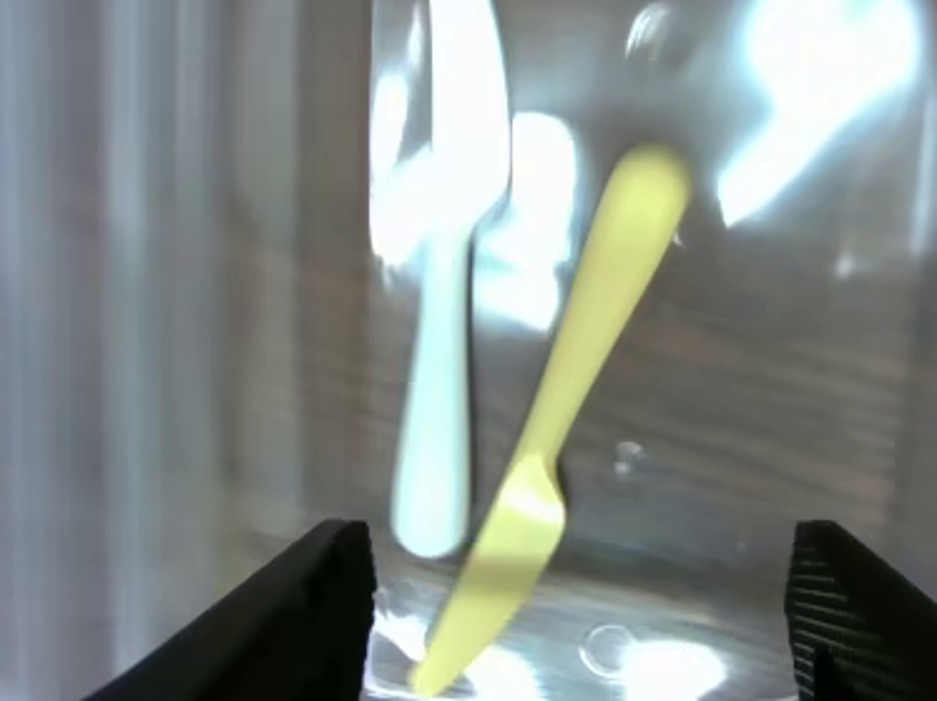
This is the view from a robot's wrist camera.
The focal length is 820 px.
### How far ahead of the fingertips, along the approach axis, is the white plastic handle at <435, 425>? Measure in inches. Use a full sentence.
The along-axis distance from the fingertips to the white plastic handle at <435, 425> works out to 4.8in.

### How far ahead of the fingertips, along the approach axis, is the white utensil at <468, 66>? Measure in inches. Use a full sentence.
The along-axis distance from the fingertips to the white utensil at <468, 66> works out to 5.9in.

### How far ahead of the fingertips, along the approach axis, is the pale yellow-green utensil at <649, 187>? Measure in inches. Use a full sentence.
The along-axis distance from the fingertips to the pale yellow-green utensil at <649, 187> works out to 5.4in.

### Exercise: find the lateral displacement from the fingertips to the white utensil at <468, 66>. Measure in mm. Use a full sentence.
The left/right displacement of the white utensil at <468, 66> relative to the tool tip is 27mm left.

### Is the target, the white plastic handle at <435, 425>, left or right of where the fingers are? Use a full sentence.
In the photo, the white plastic handle at <435, 425> is found to the left of the gripper.

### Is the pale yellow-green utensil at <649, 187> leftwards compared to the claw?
No.

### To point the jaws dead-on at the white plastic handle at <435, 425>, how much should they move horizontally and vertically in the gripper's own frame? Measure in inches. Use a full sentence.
To center the white plastic handle at <435, 425> on the tool axis, the gripper moves 1.5in left and 2.7in down.

